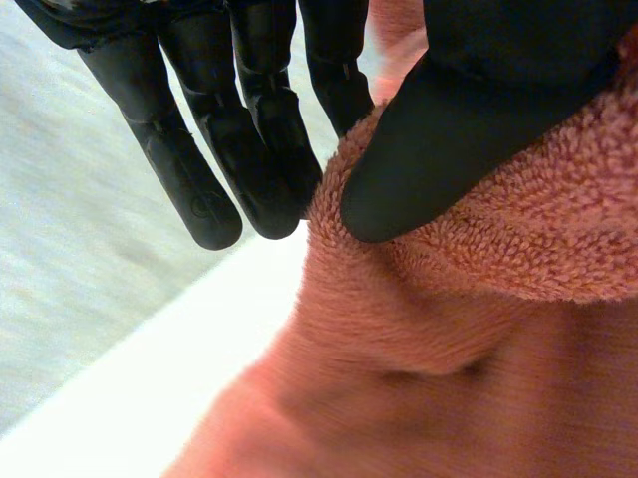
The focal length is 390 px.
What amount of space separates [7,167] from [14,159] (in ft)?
0.04

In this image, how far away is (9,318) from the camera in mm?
513

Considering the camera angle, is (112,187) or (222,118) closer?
(222,118)

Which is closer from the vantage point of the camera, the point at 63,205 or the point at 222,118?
the point at 222,118

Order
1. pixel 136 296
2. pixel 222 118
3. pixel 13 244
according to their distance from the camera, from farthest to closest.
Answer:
pixel 136 296 → pixel 13 244 → pixel 222 118

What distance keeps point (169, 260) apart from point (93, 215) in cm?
13.3

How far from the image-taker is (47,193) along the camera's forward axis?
0.55 m

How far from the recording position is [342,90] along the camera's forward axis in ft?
0.48

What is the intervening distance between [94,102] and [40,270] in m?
0.26

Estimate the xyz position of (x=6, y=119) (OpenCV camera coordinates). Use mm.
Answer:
(-418, -164, 517)

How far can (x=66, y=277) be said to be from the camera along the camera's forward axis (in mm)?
556

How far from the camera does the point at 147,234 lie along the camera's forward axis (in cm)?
62.9

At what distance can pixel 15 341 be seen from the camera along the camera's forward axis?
517 mm

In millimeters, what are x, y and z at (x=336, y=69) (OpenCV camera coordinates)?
(6, -64, 143)

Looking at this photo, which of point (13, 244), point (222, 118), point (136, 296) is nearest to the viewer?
point (222, 118)

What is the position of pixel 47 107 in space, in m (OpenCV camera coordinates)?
(-0.384, -0.191, 0.546)

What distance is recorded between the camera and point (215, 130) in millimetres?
123

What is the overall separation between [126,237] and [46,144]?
166 millimetres

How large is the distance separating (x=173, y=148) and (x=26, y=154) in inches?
21.83

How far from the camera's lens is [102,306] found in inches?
22.95

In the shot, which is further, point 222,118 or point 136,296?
point 136,296

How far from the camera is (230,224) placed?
4.71 inches

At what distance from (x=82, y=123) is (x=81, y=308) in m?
0.27
